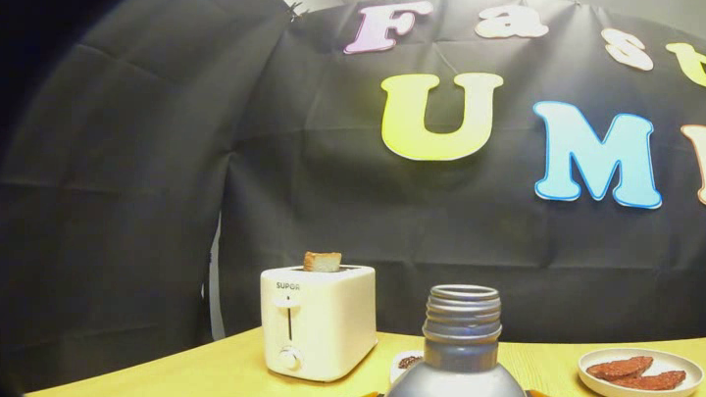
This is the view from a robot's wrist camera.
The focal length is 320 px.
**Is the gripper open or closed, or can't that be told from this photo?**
It can't be told, because the gripper's fingers aren't clearly visible.

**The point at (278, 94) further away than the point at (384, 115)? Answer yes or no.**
Yes

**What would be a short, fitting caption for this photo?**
Toaster and food on a wooden table

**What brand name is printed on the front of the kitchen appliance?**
SUPOR

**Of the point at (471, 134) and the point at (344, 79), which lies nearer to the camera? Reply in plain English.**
Going with the point at (471, 134).

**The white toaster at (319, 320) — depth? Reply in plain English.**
Roughly 36.6 centimeters from the viewpoint.

